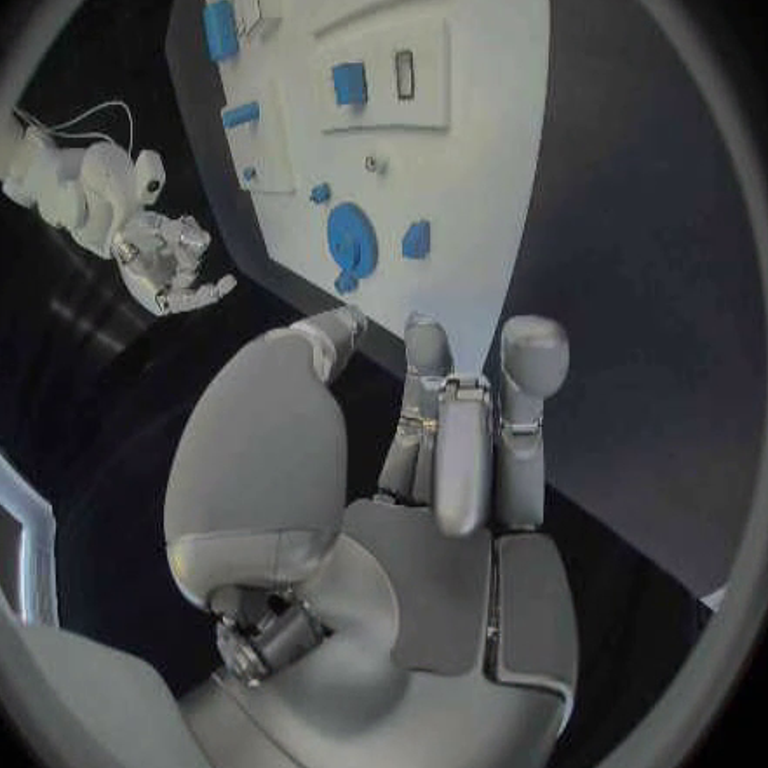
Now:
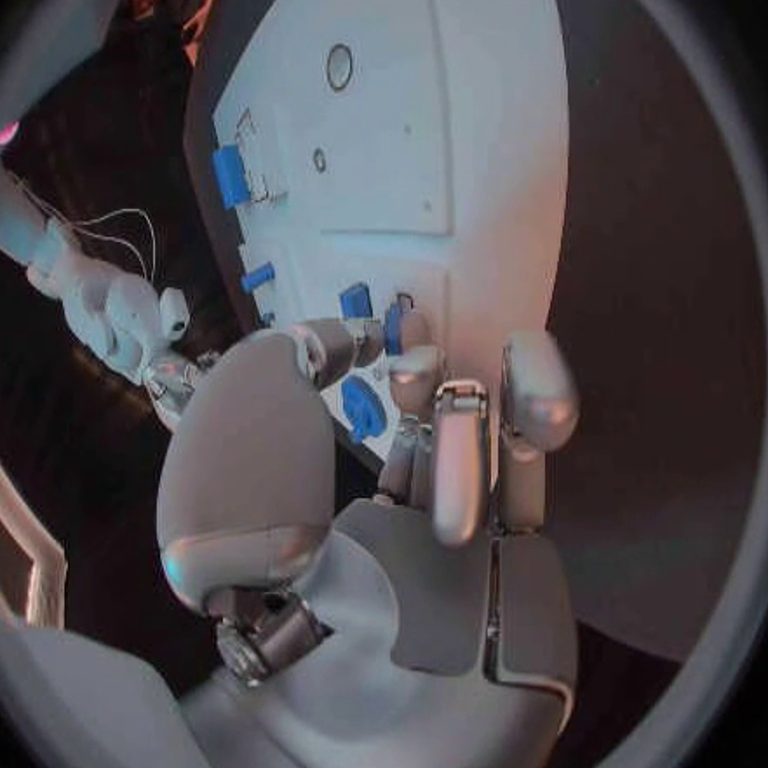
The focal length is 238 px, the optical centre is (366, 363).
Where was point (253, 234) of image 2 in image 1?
[238, 86]
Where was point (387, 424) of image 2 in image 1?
[378, 259]
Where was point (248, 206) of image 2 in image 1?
[235, 59]
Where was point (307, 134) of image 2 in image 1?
out of view
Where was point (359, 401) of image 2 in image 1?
[347, 227]
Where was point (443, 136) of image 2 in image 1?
out of view
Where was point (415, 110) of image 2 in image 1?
out of view
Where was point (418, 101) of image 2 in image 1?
out of view
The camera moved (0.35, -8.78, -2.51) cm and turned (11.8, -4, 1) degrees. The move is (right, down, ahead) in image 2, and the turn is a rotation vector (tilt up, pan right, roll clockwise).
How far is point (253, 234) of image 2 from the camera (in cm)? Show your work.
In image 1: (238, 86)
Lens distortion: too large to triangulate
Estimated depth ≈ 28.8 cm
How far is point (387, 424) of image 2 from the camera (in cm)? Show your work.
In image 1: (378, 259)
Lens distortion: too large to triangulate
Estimated depth ≈ 25.9 cm
